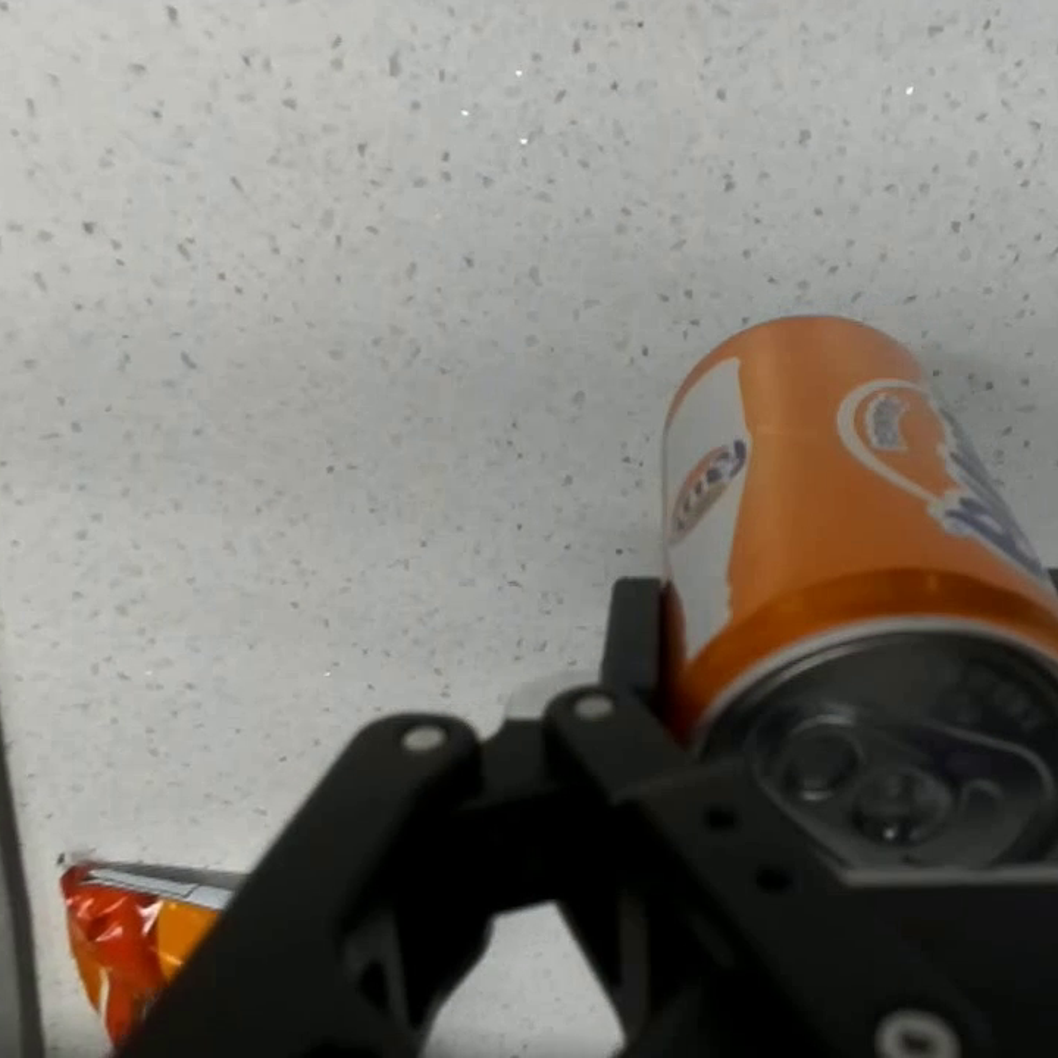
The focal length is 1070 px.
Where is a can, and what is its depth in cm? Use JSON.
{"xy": [877, 648], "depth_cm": 12.7}
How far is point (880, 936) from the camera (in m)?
0.077
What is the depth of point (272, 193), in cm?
25.2
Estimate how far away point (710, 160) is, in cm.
25.5
